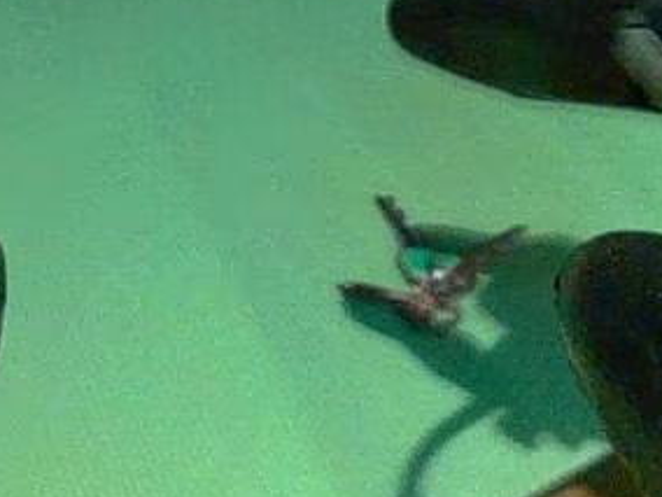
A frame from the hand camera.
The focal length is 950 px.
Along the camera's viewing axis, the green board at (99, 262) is 0.34 m out.
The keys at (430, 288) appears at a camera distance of 0.33 m.
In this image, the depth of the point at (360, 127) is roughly 0.39 m.
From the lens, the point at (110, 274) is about 0.34 m away.
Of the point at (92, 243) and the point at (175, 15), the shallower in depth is the point at (92, 243).
